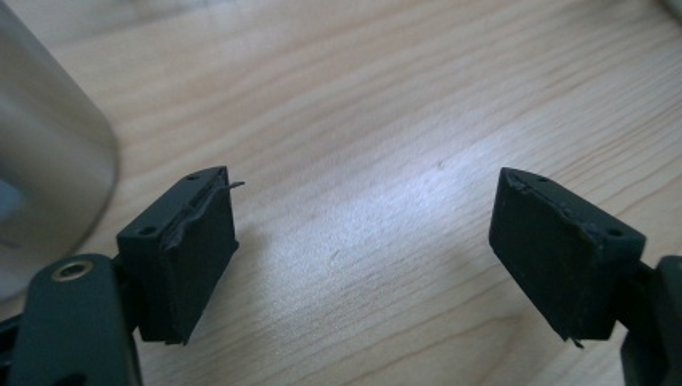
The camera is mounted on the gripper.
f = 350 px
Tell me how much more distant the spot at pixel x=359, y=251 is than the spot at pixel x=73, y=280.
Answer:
That's about 5.1 cm.
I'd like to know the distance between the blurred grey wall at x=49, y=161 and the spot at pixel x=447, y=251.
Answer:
They're about 11.6 cm apart.
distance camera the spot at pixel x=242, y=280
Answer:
Depth: 10.7 cm.
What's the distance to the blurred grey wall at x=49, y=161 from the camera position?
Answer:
I'd say 9.0 cm.
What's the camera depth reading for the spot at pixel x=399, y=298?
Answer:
I'd estimate 10.6 cm.
